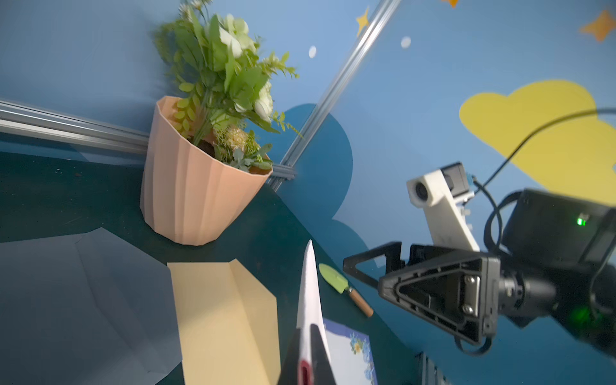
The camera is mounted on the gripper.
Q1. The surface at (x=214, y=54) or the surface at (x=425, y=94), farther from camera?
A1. It would be the surface at (x=425, y=94).

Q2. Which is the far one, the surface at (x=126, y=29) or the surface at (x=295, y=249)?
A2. It's the surface at (x=295, y=249).

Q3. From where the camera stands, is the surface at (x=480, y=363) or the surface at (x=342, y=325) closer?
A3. the surface at (x=342, y=325)

